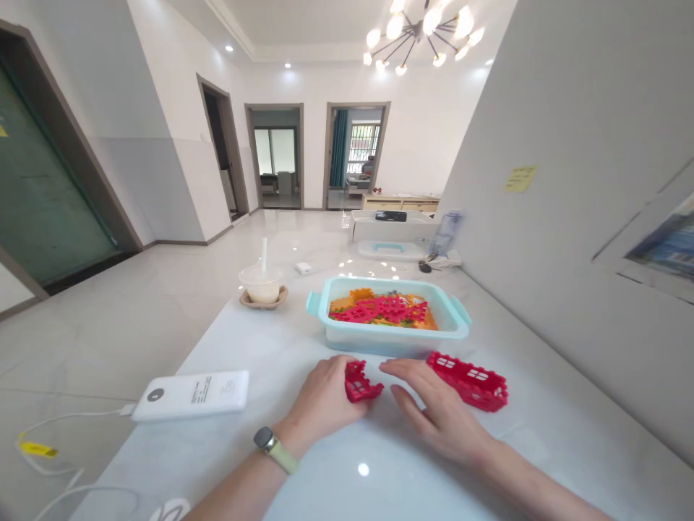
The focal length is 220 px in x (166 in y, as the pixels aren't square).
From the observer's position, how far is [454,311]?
428 mm

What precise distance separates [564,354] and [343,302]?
433 mm

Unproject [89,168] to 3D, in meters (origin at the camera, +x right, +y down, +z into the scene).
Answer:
(-2.181, -1.030, 1.573)

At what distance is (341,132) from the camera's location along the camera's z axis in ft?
19.872

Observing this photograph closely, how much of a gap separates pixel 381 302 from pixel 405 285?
102 mm

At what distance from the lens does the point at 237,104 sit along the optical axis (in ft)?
8.938

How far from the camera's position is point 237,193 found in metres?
3.593

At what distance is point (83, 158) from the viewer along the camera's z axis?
1.520 meters

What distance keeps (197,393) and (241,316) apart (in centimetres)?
21.5

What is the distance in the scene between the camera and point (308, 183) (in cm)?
386.8

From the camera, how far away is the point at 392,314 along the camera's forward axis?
0.445 metres

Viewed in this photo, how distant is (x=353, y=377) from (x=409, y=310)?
0.609 ft

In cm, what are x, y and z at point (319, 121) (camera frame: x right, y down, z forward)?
(-40.6, -267.9, 322.5)

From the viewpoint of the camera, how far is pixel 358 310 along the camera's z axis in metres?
0.455

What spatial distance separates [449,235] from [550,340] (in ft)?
1.587

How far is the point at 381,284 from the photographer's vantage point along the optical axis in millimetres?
548

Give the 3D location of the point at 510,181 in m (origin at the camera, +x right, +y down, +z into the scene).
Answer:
(0.414, -0.270, 0.649)
